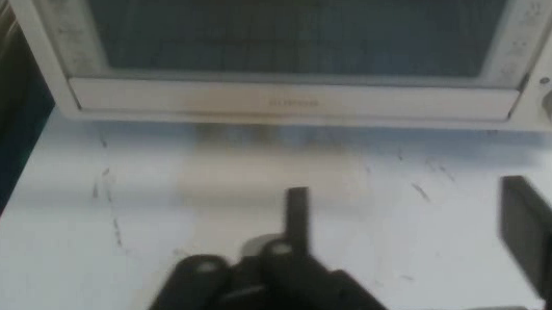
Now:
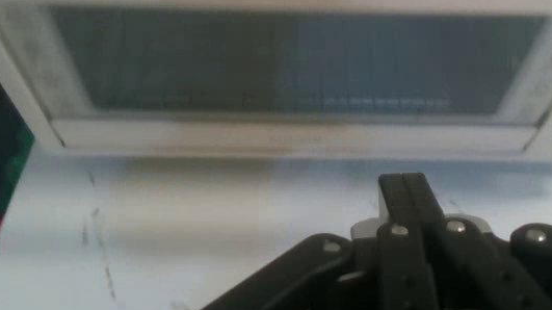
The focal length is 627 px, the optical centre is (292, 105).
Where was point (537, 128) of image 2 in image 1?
[520, 91]
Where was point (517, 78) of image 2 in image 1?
[497, 36]
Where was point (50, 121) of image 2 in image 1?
[68, 79]
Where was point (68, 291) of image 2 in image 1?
[77, 239]
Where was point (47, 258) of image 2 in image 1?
[59, 210]
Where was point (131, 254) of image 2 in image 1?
[138, 208]
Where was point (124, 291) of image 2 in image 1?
[130, 240]
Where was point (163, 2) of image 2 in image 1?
out of view
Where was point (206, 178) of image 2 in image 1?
[210, 144]
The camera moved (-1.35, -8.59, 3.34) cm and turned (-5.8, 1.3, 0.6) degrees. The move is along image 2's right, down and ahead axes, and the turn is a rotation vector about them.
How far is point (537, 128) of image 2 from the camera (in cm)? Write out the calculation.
Match in image 1: (520, 91)
Lens distortion: small
Corrected for the turn = (520, 91) rotated by (5.8, -1.3, -0.6) degrees = (505, 25)
Parallax in y = 25 - 128 = -103 px
Pixels from centre = 25 - 105 = -80 px
Depth = (focal length × move down - pixels from centre × move ahead) / parallax = (627 × (-8.59) - (-80) × 3.34) / (-103) = (-5385.93 - (-267.2)) / (-103) = -5118.73 / (-103) = 49.7 cm
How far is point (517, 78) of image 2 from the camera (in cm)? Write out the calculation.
Match in image 1: (497, 36)
Lens distortion: small
Corrected for the turn = (497, 36) rotated by (5.8, -1.3, -0.6) degrees = (484, -31)
Parallax in y = -31 - 78 = -109 px
Pixels from centre = -31 - 105 = -136 px
Depth = (focal length × move down - pixels from centre × move ahead) / parallax = (627 × (-8.59) - (-136) × 3.34) / (-109) = (-5385.93 - (-454.24)) / (-109) = -4931.69 / (-109) = 45.2 cm
